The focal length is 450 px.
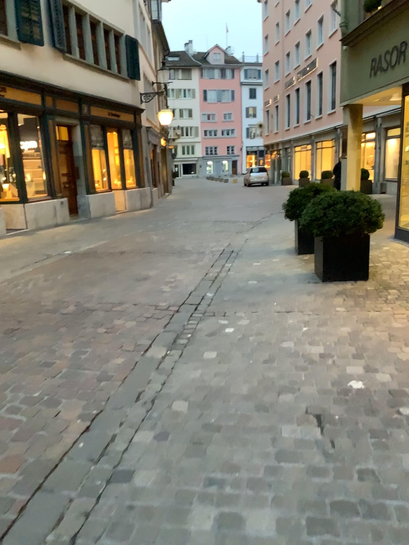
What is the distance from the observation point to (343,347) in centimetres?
318

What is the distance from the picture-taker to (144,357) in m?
3.19

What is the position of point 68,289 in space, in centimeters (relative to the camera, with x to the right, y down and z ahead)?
(-146, 25, 485)

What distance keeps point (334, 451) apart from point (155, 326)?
208cm

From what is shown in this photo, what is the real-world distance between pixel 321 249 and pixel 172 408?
10.0 feet

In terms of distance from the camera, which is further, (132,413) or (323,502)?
(132,413)

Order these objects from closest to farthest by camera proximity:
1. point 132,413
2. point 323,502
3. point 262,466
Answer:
1. point 323,502
2. point 262,466
3. point 132,413

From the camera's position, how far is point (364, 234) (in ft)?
15.8

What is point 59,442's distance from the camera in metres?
2.22

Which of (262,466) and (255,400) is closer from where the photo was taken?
(262,466)

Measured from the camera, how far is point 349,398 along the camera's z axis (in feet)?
8.18

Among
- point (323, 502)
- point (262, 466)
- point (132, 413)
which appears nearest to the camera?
point (323, 502)

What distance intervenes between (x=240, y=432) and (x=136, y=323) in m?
1.84

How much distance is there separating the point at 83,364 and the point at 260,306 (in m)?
1.80

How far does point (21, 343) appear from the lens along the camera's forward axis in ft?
11.3

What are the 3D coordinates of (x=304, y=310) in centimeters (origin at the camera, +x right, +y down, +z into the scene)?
(90, 40, 402)

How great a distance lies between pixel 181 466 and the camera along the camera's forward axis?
2.00 meters

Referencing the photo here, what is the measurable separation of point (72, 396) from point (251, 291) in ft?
8.18

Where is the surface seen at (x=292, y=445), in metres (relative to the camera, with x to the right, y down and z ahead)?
(0.41, 0.83, 2.11)

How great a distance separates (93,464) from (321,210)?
12.3ft

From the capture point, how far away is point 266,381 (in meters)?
2.75

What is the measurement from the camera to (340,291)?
4547 mm
